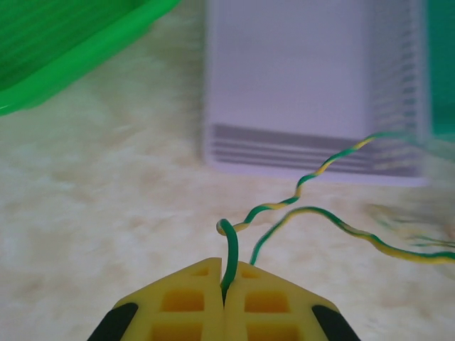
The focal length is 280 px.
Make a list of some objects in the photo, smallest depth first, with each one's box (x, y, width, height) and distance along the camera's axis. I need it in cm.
green plastic tray: [0, 0, 178, 115]; 30.1 cm
teal plastic container: [427, 0, 28, 138]; 39.4 cm

